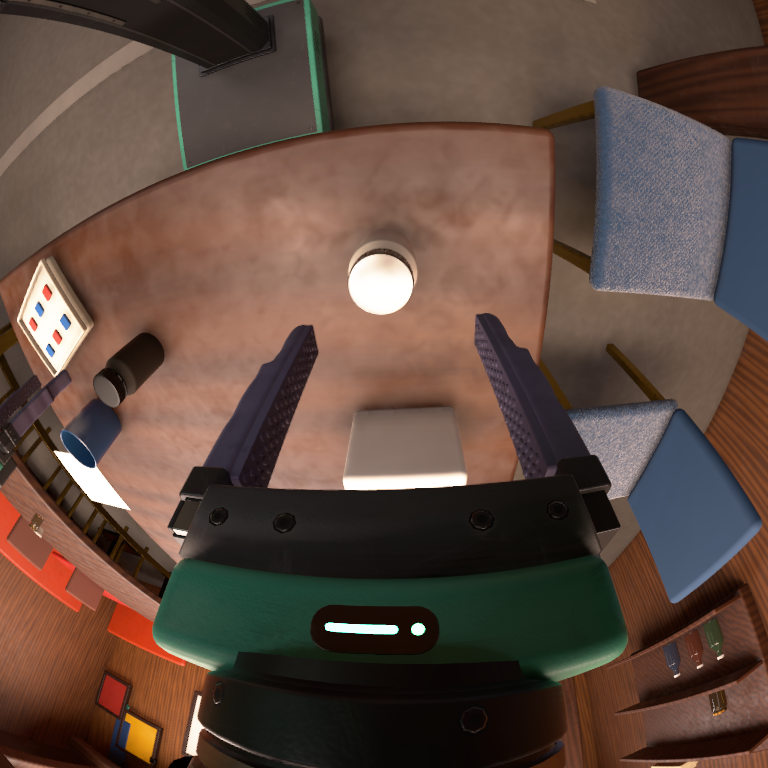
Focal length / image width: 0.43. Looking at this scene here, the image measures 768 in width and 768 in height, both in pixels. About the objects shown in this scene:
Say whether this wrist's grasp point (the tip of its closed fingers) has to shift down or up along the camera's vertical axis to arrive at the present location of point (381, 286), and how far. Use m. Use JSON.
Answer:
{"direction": "up", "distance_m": 0.044}

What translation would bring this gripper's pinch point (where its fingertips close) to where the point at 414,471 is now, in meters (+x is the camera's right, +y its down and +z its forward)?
(0.026, 0.115, 0.164)

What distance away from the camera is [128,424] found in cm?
47.8

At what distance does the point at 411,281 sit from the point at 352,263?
5.3 centimetres

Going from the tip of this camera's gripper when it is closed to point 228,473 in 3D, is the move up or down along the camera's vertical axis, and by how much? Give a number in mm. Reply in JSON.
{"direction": "down", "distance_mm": 50}

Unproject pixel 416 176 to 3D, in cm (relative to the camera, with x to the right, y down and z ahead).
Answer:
(3.1, -19.5, 27.1)

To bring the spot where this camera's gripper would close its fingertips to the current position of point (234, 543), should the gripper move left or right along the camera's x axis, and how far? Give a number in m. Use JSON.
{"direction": "left", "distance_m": 0.034}

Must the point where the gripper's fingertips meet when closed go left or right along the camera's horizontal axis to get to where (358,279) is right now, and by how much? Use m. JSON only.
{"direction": "left", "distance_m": 0.023}

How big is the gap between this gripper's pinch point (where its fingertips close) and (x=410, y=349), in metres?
0.212

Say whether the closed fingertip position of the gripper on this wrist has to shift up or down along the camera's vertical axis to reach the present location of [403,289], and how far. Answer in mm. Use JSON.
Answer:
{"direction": "up", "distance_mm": 42}

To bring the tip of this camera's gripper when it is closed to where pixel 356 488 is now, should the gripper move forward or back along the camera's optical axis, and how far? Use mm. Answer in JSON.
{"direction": "forward", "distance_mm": 168}

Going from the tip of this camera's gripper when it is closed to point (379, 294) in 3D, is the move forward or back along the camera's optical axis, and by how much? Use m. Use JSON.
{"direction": "forward", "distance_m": 0.068}

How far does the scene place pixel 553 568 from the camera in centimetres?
4.4

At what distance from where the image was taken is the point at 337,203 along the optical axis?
28.9cm

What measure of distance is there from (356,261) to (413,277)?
1.71 inches

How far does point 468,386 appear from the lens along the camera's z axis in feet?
1.317

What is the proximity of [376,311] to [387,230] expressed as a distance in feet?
0.324

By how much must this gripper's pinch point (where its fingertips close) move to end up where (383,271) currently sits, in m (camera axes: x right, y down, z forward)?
(-0.006, -0.053, 0.058)

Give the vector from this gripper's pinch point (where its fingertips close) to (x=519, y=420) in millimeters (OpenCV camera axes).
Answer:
(37, 37, -69)

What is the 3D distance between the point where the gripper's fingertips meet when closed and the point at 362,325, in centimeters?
20.2
